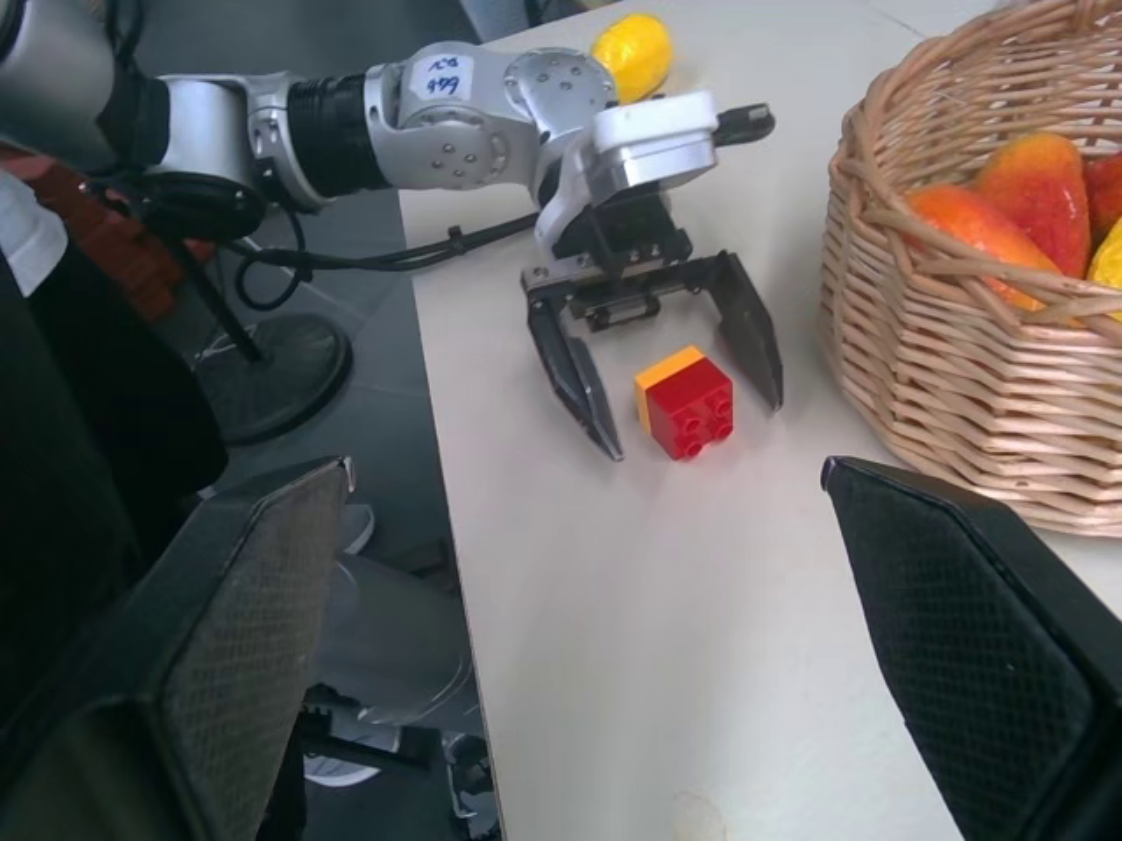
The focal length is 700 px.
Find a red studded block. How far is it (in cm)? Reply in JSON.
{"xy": [691, 402], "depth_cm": 27.3}
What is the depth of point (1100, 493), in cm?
22.4
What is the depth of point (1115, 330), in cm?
18.7
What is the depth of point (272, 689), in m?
0.073
